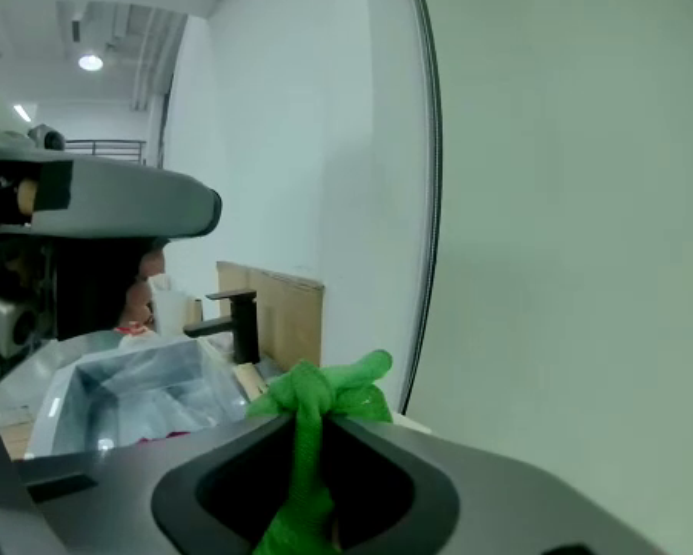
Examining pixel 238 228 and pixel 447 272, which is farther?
pixel 238 228

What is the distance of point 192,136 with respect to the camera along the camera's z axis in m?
1.086

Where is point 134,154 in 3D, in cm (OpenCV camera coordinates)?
(-501.1, -316.1, 393.7)

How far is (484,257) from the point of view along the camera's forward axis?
43.1cm

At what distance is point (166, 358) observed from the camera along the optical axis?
0.499 meters

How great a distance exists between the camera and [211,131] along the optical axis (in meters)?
0.862

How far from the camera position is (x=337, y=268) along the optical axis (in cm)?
39.6

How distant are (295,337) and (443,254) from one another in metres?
0.361

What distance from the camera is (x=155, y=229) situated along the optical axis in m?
0.075

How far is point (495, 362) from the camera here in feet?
1.378

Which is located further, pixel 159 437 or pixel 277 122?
pixel 277 122

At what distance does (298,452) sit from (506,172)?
0.525 m

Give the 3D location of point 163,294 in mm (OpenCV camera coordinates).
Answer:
(-1074, 85, 1114)

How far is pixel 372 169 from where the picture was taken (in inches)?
13.27

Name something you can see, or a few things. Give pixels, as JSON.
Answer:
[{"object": "green towel", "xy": [328, 377]}]

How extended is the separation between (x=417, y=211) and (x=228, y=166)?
68.3 centimetres

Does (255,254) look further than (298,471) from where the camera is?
Yes

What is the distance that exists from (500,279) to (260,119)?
72.7cm
